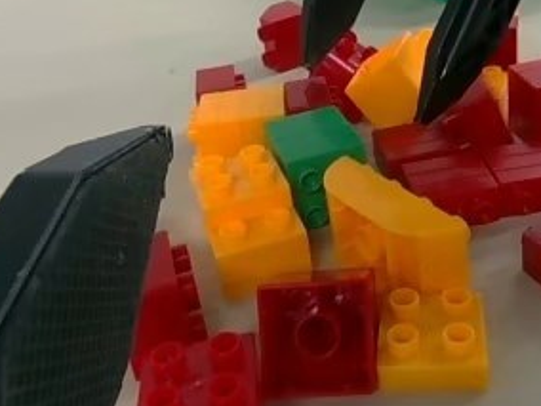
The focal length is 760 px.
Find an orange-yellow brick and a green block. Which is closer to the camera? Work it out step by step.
Orange-yellow brick: pixel (391, 231), depth ≈ 22.9 cm
Green block: pixel (309, 140), depth ≈ 29.8 cm
Comparison: 22.9 < 29.8
Closer to the camera: orange-yellow brick
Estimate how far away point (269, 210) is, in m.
0.266
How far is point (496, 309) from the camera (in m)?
0.247
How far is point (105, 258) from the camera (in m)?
0.078
